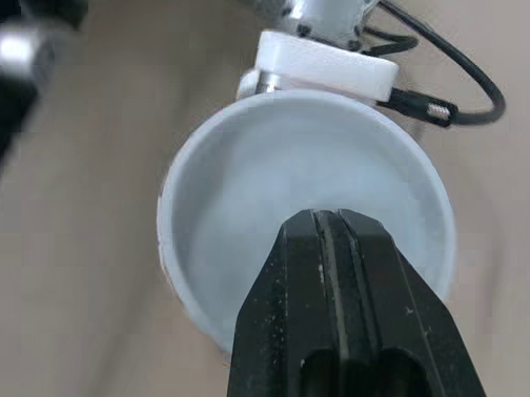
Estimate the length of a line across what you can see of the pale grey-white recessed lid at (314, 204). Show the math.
True span ≈ 6.6 cm
Edge pixels: (158, 242), (438, 175)
Span in the image = √((438 - 158)² + (242 - 175)²) = 288 px
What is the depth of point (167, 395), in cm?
19.7
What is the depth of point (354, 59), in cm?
13.8
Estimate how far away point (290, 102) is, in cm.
9.6
